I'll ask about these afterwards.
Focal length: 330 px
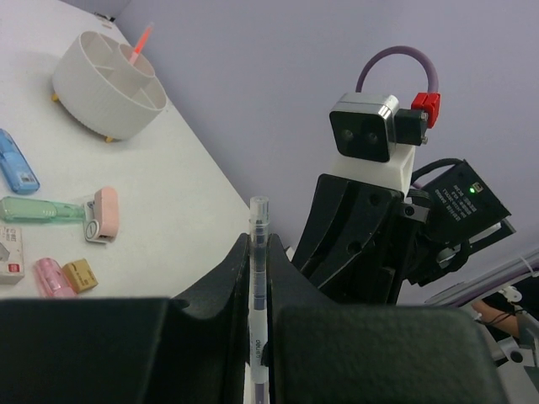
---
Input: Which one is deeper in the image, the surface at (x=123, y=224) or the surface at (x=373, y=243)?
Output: My answer is the surface at (x=123, y=224).
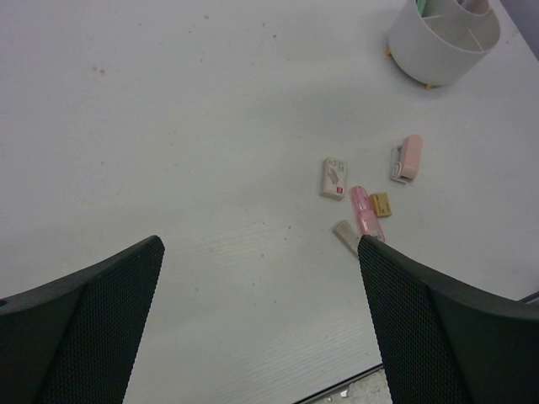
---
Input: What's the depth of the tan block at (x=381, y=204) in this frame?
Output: Close to 17.5 inches.
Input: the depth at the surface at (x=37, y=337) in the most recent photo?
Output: The camera is 2.8 inches from the surface at (x=37, y=337) in the most recent photo.
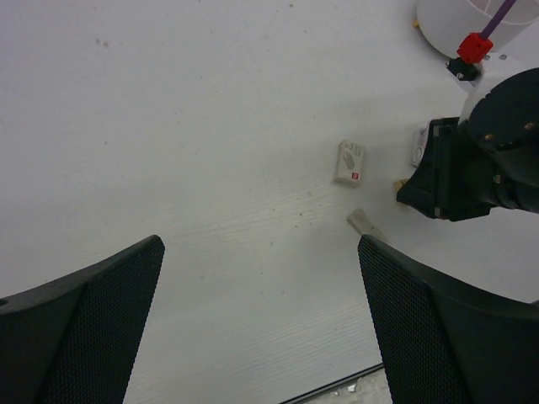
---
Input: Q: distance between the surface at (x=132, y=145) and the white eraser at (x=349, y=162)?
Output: They're about 10.2 inches apart.
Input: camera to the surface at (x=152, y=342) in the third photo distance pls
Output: 13.1 inches or so.
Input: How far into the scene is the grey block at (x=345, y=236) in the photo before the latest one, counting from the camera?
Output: Somewhere near 16.6 inches.
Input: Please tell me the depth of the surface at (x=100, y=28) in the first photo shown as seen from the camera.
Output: Close to 28.2 inches.
